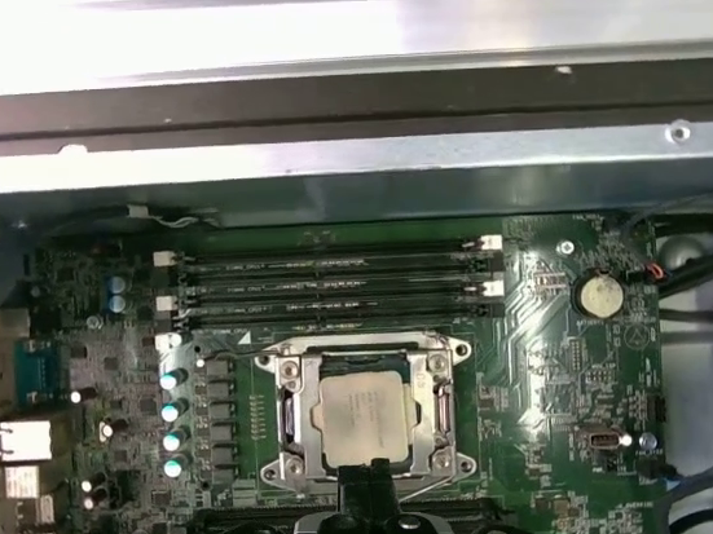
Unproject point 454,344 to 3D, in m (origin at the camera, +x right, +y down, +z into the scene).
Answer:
(0.046, 0.037, 0.244)

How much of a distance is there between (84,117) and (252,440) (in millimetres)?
183

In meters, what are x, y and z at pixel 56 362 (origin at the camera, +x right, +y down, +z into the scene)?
(-0.145, 0.046, 0.240)

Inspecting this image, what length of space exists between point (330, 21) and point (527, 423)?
8.98 inches

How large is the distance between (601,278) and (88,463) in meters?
0.260

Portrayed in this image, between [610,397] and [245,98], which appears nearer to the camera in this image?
[245,98]

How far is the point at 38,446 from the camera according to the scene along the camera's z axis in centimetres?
21.0

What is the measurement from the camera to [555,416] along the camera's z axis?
0.807ft

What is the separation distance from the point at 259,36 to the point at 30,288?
17.2cm

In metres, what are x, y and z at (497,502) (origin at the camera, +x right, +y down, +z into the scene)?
(0.068, 0.113, 0.243)

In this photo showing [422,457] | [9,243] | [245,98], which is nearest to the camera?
[245,98]

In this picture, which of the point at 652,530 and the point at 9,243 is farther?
the point at 652,530

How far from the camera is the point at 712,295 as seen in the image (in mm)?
268

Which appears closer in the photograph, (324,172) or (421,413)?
(324,172)

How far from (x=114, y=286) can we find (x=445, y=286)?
155 millimetres

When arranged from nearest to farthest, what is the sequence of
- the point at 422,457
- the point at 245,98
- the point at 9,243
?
the point at 245,98 < the point at 9,243 < the point at 422,457

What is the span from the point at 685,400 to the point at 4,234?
31.8 cm

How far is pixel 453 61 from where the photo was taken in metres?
0.284

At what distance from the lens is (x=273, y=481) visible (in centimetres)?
24.0

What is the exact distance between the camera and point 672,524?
0.829 ft

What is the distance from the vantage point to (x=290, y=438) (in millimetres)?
239

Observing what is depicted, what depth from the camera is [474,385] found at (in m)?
0.245

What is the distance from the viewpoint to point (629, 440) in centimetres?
23.5
